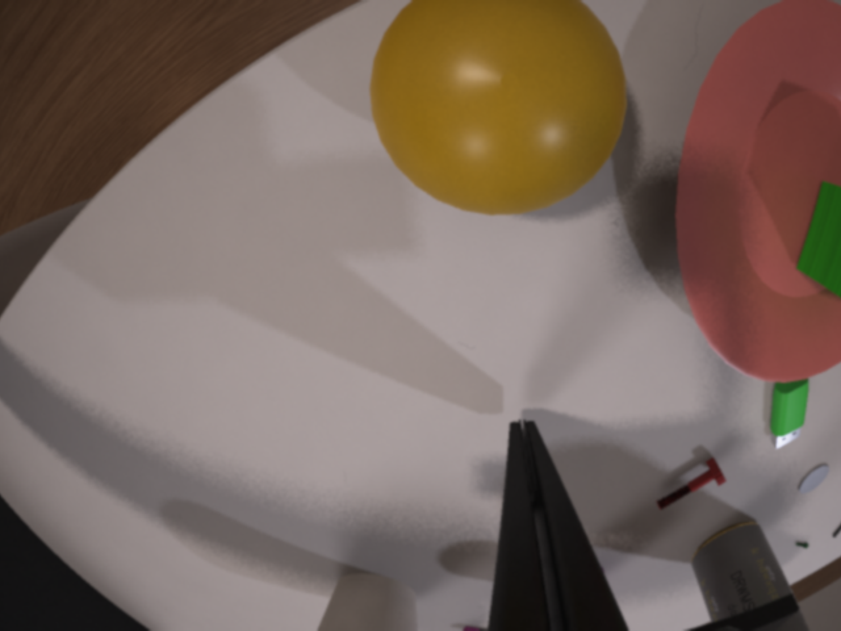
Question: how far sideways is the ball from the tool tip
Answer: 1.7 cm left

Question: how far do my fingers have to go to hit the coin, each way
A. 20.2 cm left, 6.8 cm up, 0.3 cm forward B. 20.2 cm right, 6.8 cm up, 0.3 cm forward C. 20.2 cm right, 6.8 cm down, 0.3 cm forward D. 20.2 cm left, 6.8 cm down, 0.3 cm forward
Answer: C

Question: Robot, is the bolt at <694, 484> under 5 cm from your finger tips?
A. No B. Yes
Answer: A

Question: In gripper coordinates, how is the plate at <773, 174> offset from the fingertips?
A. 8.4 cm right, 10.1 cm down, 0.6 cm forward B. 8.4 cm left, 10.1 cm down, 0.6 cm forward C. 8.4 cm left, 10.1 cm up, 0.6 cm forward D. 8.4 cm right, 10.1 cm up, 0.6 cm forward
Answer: D

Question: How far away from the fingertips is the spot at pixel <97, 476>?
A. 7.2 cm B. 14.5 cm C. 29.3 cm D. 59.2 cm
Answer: C

